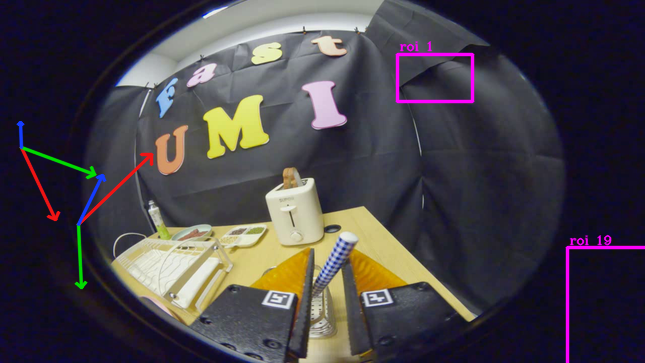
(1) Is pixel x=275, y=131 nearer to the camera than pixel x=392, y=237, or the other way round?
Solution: pixel x=392, y=237
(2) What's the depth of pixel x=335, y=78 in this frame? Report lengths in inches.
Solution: 25.8 inches
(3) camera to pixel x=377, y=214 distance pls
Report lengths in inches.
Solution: 29.9 inches
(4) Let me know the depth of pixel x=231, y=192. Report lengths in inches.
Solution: 26.6 inches
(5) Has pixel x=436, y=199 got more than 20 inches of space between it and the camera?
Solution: yes
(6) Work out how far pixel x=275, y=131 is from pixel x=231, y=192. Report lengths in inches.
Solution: 15.1 inches
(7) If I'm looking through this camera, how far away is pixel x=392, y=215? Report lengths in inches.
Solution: 30.3 inches
